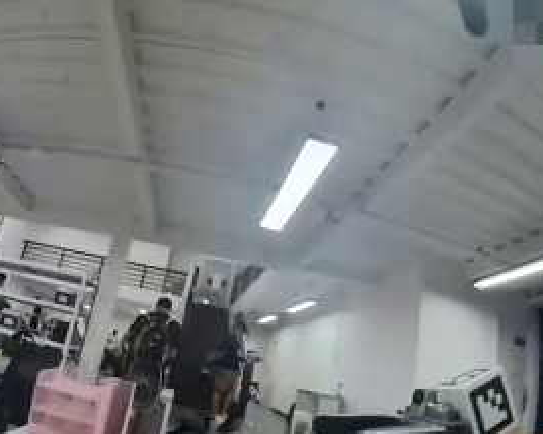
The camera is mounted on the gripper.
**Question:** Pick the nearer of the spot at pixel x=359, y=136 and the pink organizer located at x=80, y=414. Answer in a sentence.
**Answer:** The pink organizer located at x=80, y=414 is closest.

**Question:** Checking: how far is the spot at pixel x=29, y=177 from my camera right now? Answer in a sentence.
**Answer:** Its depth is about 3.1 meters.

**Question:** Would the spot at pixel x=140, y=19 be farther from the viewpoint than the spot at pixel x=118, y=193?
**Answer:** no

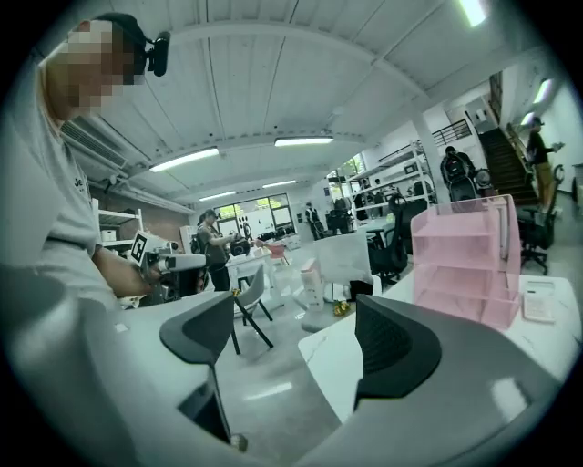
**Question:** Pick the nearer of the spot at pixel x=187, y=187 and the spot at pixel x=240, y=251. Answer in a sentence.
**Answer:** The spot at pixel x=240, y=251 is closest.

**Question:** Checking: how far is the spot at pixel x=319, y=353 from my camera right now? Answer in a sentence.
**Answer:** Its depth is about 0.3 meters.

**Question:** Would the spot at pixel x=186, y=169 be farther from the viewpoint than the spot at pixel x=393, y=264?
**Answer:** yes

